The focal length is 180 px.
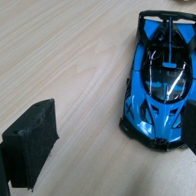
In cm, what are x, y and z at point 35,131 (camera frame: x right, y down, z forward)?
(-2.5, 1.3, 7.3)

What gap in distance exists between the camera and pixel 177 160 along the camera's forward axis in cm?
13.8

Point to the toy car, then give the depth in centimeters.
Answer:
(164, 82), 15.0 centimeters

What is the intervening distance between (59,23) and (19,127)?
0.22 m

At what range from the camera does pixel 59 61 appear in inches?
8.19

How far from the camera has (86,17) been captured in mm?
256

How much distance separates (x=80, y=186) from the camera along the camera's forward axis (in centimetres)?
13.3

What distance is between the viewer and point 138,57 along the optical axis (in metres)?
0.17

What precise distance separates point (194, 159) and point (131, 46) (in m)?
0.14

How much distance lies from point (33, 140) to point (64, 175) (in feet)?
0.26

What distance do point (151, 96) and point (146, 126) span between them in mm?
25

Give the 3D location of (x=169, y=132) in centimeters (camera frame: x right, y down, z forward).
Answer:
(5.5, 2.7, 13.5)

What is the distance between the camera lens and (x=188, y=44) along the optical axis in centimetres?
16.9

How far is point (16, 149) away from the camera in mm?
66

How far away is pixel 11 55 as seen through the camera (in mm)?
219

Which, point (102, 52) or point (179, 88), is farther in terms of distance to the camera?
point (102, 52)

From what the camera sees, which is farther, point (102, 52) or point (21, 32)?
point (21, 32)

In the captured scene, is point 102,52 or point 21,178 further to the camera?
point 102,52
